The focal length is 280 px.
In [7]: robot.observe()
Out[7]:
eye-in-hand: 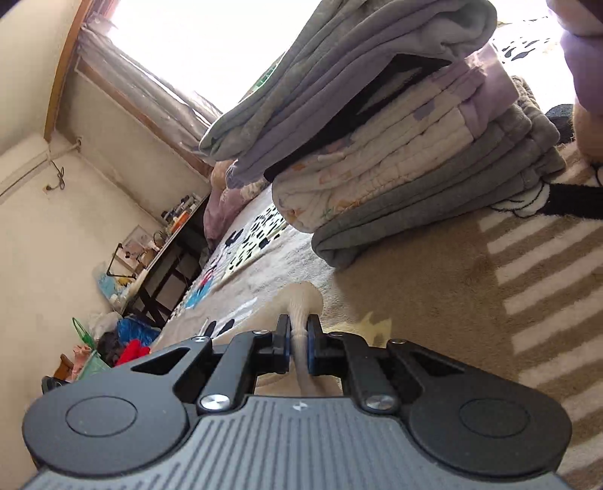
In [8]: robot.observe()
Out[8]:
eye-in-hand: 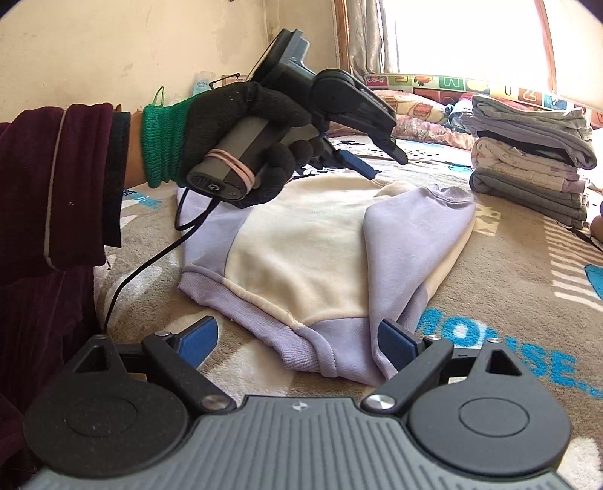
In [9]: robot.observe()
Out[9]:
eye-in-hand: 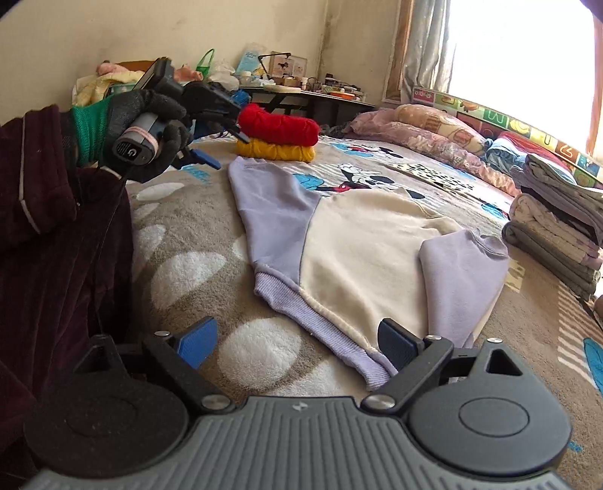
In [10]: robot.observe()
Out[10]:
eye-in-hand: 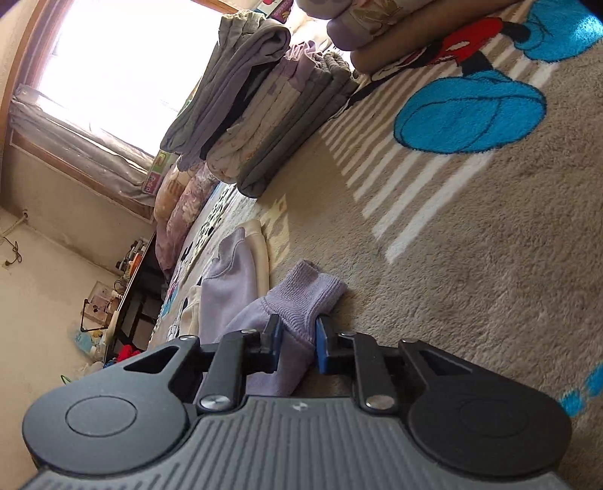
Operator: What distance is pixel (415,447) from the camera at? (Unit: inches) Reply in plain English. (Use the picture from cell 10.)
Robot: The picture puts pixel (415,447) at a depth of 1.6 inches.
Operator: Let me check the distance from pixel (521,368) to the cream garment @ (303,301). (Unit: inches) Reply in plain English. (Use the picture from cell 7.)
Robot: A string stretched from pixel (521,368) to the cream garment @ (303,301) would measure 4.6 inches.
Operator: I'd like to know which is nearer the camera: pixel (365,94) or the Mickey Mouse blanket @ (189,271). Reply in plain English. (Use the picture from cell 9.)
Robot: Between pixel (365,94) and the Mickey Mouse blanket @ (189,271), the one closer to the camera is the Mickey Mouse blanket @ (189,271).
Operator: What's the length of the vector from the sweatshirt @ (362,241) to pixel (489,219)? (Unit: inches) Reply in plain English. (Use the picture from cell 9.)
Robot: distance from the sweatshirt @ (362,241) to pixel (489,219) is roughly 16.5 inches
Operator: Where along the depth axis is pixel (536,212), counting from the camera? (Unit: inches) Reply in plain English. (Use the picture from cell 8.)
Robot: The distance between the lens and pixel (536,212) is 13.9 inches.
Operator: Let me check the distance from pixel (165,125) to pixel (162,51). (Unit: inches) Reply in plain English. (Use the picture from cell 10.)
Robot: Pixel (162,51) lies at a distance from pixel (165,125) of about 19.2 inches.
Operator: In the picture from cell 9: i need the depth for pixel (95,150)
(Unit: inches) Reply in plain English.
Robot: The distance from the camera to pixel (95,150) comes out to 8.3 inches.
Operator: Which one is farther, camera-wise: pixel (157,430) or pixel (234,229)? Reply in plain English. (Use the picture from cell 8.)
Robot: Ranking pixel (157,430) and pixel (234,229) by depth, the farther comes out as pixel (234,229).
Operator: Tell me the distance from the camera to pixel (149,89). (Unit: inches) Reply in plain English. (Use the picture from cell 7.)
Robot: Seen from the camera, pixel (149,89) lies at a depth of 51.7 inches.
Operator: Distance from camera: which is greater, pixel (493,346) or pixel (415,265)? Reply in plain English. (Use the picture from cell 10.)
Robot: Measured from the camera, the farther of pixel (493,346) and pixel (415,265) is pixel (415,265).
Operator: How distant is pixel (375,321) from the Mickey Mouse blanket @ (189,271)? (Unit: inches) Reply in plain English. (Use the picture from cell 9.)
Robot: The real-world distance between the Mickey Mouse blanket @ (189,271) and pixel (375,321) is approximately 7.1 inches.
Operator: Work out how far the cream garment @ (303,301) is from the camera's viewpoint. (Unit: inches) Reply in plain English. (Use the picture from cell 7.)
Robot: The cream garment @ (303,301) is at a depth of 5.6 inches.
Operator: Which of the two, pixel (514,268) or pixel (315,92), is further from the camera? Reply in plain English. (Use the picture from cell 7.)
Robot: Comparing pixel (514,268) with pixel (315,92), the object at greater depth is pixel (315,92).
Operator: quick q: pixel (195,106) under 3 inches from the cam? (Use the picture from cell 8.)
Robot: no
